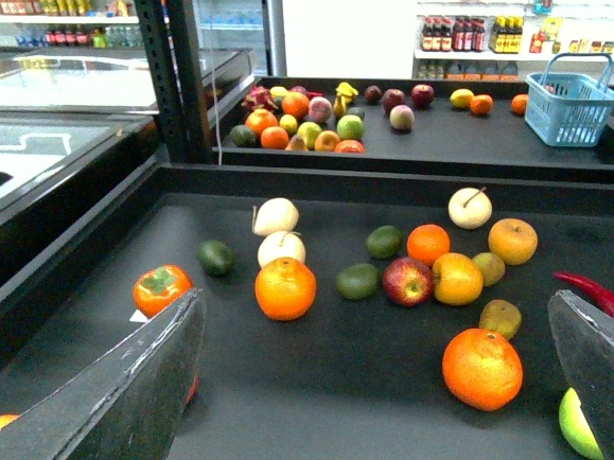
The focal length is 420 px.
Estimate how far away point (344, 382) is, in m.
0.576
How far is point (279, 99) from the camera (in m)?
1.583
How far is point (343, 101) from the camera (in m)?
1.620
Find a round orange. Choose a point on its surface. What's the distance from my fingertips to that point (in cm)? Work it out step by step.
Where the fingertips would meet: at (372, 305), depth ≈ 10.0 cm
Round orange: at (484, 368), depth ≈ 50.4 cm
Forward = object depth - fingertip depth = 50.4 - 10.0 = 40.4 cm
Right of the fingertips ≈ 16.6 cm
Down from the fingertips ≈ 16.7 cm
Straight-line distance = √(forward² + right² + down²) = √(40.4² + 16.6² + 16.7²) = 46.8 cm
